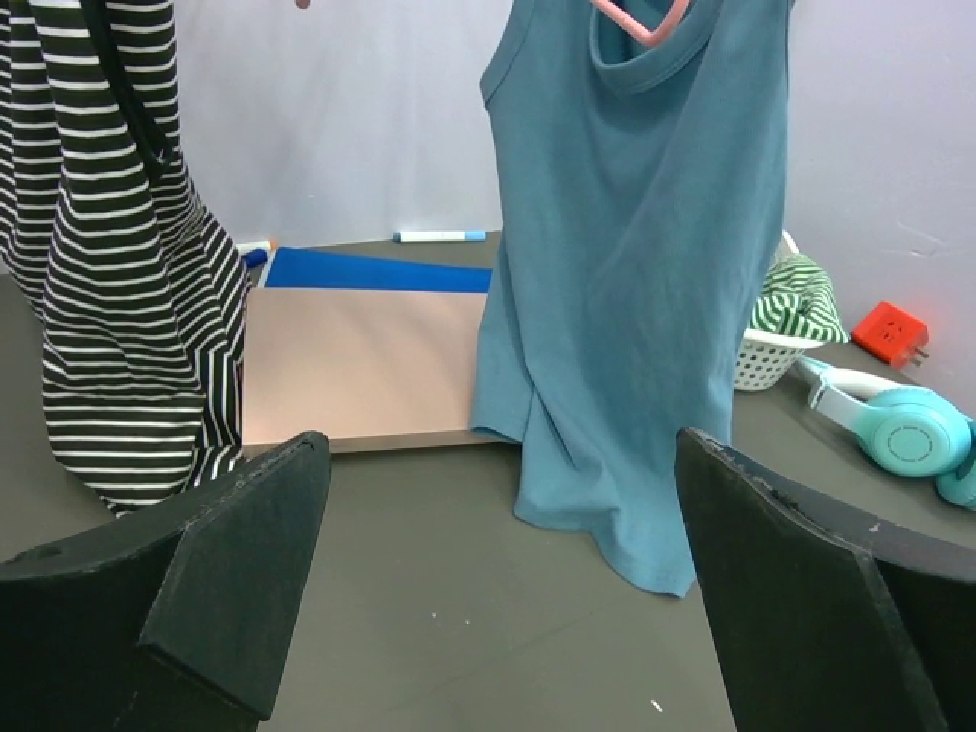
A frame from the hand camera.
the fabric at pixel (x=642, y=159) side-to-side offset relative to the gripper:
Right by 9 cm
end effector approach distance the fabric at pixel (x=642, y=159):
25 cm
